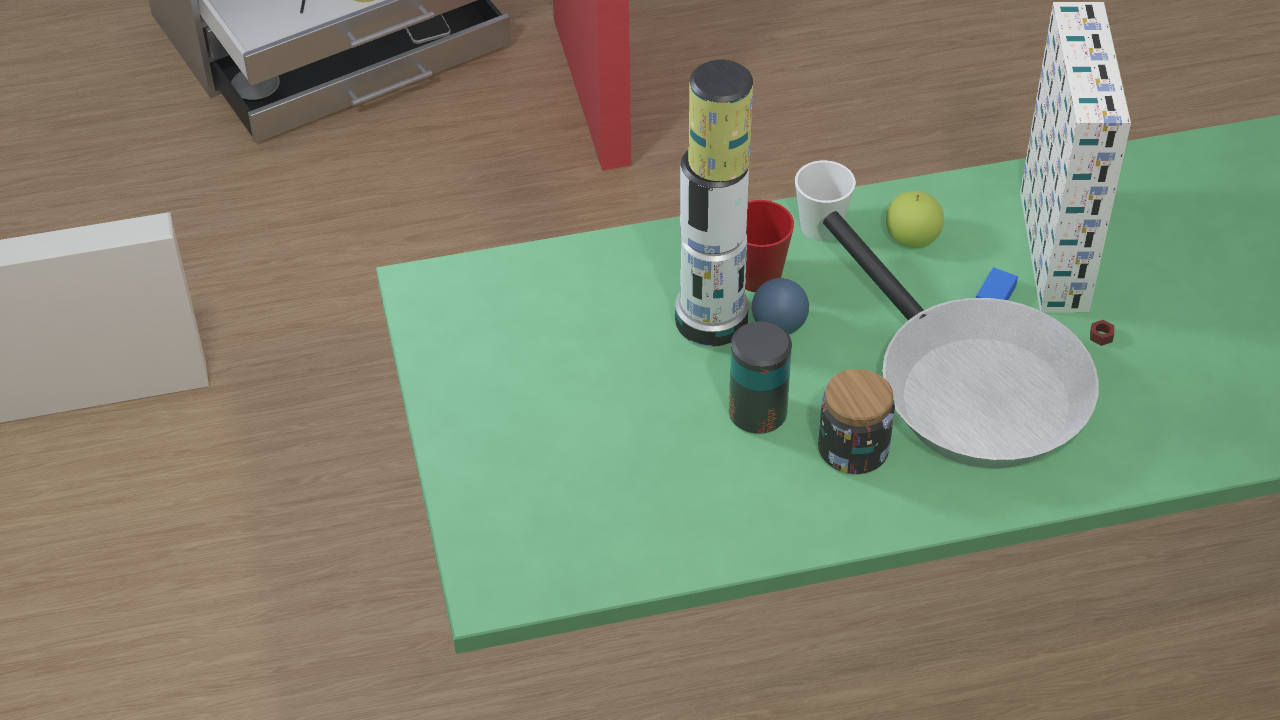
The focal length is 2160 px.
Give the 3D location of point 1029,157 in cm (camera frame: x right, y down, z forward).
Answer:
(46.9, -24.4, 260.6)

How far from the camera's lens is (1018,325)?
249.3 centimetres

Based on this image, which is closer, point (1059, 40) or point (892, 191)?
point (1059, 40)

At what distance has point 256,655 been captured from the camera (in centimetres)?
319.6

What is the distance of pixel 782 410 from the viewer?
2404 millimetres

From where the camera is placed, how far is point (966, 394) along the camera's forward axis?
2.45 meters

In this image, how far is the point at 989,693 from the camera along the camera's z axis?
3144 millimetres

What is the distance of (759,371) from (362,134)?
70.05 inches

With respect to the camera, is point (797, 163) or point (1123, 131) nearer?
point (1123, 131)

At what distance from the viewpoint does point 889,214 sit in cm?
258.5

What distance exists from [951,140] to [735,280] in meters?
1.58

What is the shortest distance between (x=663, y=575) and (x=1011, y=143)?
1.85 metres

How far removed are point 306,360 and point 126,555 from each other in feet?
1.52

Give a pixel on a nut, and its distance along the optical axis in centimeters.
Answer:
(1102,328), 251.5 centimeters

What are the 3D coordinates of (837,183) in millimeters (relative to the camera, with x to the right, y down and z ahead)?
(239, -213, 2614)

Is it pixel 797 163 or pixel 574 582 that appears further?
pixel 797 163

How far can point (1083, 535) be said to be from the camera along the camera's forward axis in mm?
3332

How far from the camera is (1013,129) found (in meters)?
3.94
